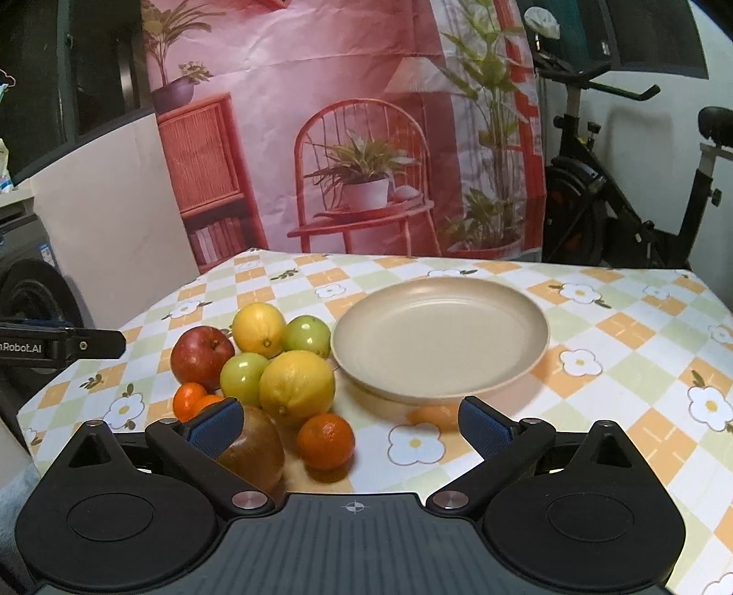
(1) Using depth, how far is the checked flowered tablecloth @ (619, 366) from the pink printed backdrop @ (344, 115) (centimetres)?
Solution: 89
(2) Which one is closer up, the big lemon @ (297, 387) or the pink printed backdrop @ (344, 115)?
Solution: big lemon
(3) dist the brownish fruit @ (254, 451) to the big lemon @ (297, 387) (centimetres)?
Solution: 6
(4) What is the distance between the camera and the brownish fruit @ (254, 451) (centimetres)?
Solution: 18
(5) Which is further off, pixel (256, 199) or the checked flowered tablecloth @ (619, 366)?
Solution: pixel (256, 199)
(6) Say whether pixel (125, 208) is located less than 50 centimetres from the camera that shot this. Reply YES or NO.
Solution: NO
